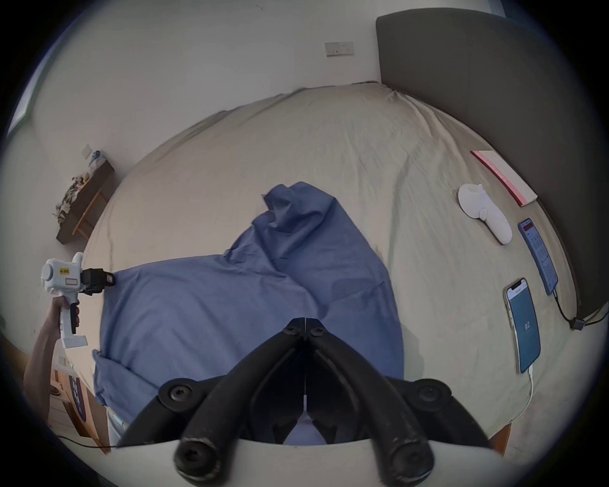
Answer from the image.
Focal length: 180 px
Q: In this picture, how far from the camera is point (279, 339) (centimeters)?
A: 8.2cm
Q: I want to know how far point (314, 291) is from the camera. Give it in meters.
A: 0.214m
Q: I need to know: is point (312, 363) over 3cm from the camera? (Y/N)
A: Y
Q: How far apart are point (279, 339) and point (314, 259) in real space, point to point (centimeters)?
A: 16.1cm
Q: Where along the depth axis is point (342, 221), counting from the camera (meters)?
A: 0.264m
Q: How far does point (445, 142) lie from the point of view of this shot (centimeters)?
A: 34.6cm
